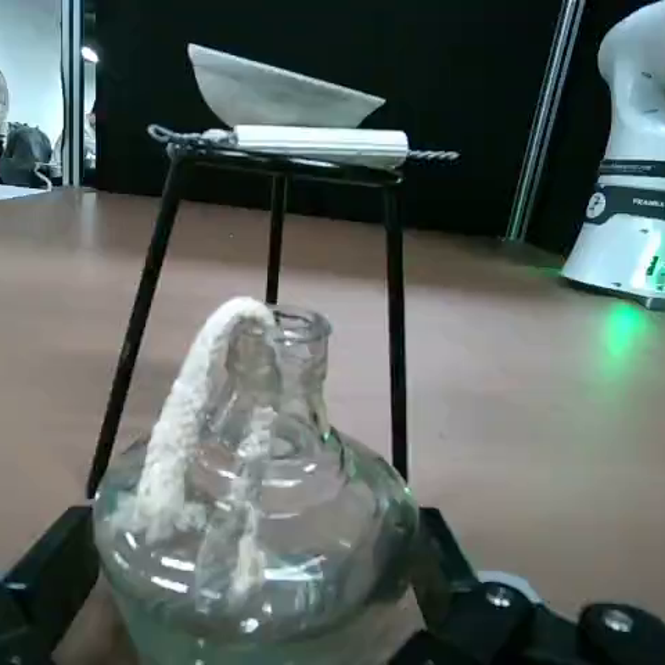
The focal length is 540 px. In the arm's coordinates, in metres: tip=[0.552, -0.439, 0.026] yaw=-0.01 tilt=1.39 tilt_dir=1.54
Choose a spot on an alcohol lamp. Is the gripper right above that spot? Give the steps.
Alcohol lamp: pixel (255, 532)
Where the gripper would land: (258, 514)
Gap right in the image ≈ 0.000 m
Gap up in the image ≈ -0.037 m
Image right, in the arm's axes = (cos(yaw), sin(yaw)) = (cos(-0.01), sin(-0.01)) = (1.000, -0.010)
Image up, in the arm's axes = (-sin(yaw), cos(yaw)) = (0.010, 1.000)
Move = gap right · image right + gap up · image up = 0.000 · (1.000, -0.010) + (-0.037) · (0.010, 1.000) = (0.000, -0.037) m
New position = tip + move = (0.552, -0.439) + (0.000, -0.037) = (0.552, -0.476) m
Distance to move = √(0.000² + (-0.037)²) = 0.037 m
Lined up (within 0.02 m)? 0.037 ≥ 0.02, so no
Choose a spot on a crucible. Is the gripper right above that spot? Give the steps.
Crucible: pixel (276, 93)
Where the gripper would land: (258, 514)
Gap right in the image ≈ -0.007 m (as if seen from straight overhead; perspective puts the point's pixel right of the landing spot)
Gap up in the image ≈ 0.044 m
Image right, in the arm's axes = (cos(yaw), sin(yaw)) = (cos(-0.01), sin(-0.01)) = (1.000, -0.010)
Image up, in the arm's axes = (-sin(yaw), cos(yaw)) = (0.010, 1.000)
Move = gap right · image right + gap up · image up = -0.007 · (1.000, -0.010) + 0.044 · (0.010, 1.000) = (-0.007, 0.044) m
New position = tip + move = (0.552, -0.439) + (-0.007, 0.044) = (0.545, -0.395) m
Distance to move = √((-0.007)² + 0.044²) = 0.045 m
Lined up (within 0.02 m)? 0.045 ≥ 0.02, so no
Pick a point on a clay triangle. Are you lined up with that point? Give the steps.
Clay triangle: pixel (327, 143)
Where the gripper would land: (258, 514)
Gap right in the image ≈ 0.010 m
Gap up in the image ≈ 0.035 m
Image right, in the arm's axes = (cos(yaw), sin(yaw)) = (cos(-0.01), sin(-0.01)) = (1.000, -0.010)
Image up, in the arm's axes = (-sin(yaw), cos(yaw)) = (0.010, 1.000)
Move = gap right · image right + gap up · image up = 0.010 · (1.000, -0.010) + 0.035 · (0.010, 1.000) = (0.010, 0.035) m
New position = tip + move = (0.552, -0.439) + (0.010, 0.035) = (0.562, -0.404) m
Distance to move = √(0.010² + 0.035²) = 0.036 m
Lined up (within 0.02 m)? 0.036 ≥ 0.02, so no
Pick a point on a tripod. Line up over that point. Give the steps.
Tripod: pixel (398, 334)
Where the gripper would land: (258, 514)
Gap right in the image ≈ 0.043 m
Gap up in the image ≈ 0.048 m
Image right, in the arm's axes = (cos(yaw), sin(yaw)) = (cos(-0.01), sin(-0.01)) = (1.000, -0.010)
Image up, in the arm's axes = (-sin(yaw), cos(yaw)) = (0.010, 1.000)
Move = gap right · image right + gap up · image up = 0.043 · (1.000, -0.010) + 0.048 · (0.010, 1.000) = (0.043, 0.048) m
New position = tip + move = (0.552, -0.439) + (0.043, 0.048) = (0.595, -0.391) m
Distance to move = √(0.043² + 0.048²) = 0.064 m
Already lined up (within 0.02 m)? 0.064 ≥ 0.02, so no
